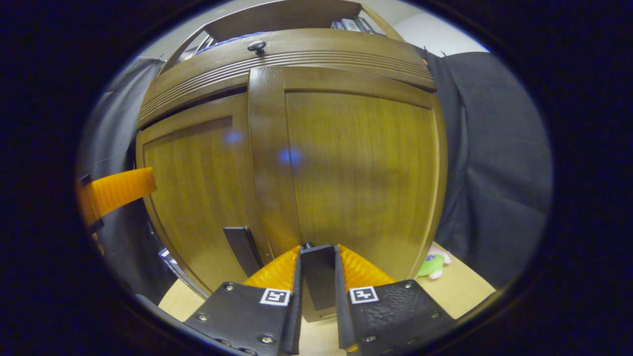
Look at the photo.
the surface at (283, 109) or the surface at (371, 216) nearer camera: The surface at (283, 109).
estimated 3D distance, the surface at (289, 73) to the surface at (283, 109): 1.7 inches.
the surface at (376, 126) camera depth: 5.8 inches.
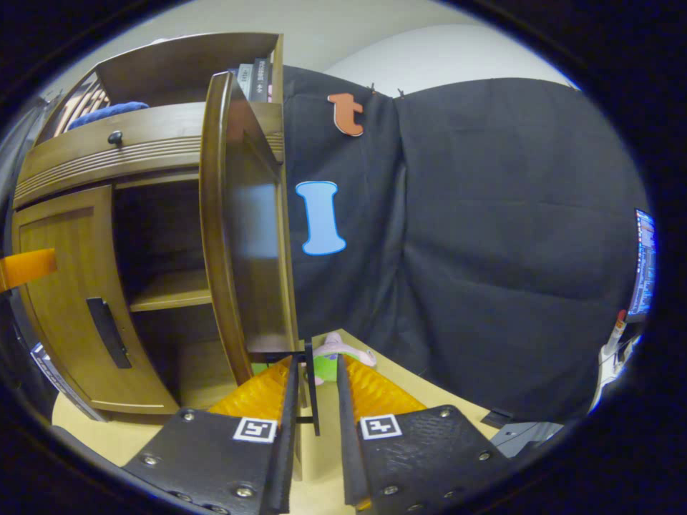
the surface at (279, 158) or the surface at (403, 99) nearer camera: The surface at (279, 158).
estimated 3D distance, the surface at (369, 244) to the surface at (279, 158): 26.3 inches.
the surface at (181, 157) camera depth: 9.2 inches.
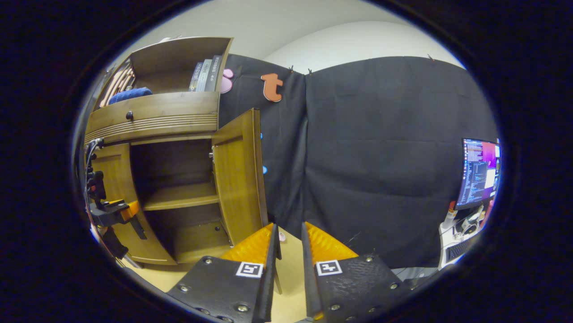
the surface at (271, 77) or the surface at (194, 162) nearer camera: The surface at (194, 162).
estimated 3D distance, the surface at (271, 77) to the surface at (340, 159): 33.3 inches.
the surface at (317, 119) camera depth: 40.1 inches.
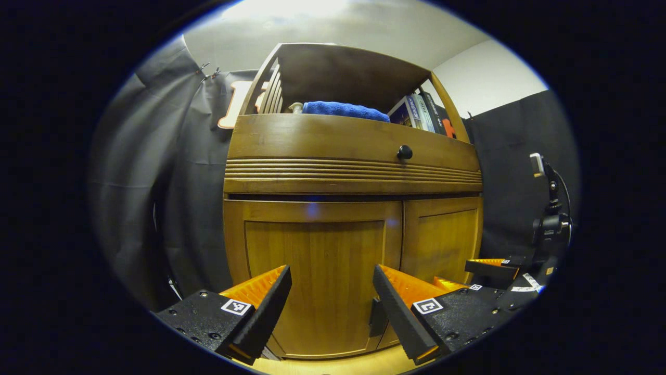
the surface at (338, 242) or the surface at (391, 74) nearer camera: The surface at (338, 242).
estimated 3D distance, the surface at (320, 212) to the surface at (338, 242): 2.3 inches.
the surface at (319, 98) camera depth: 24.5 inches.
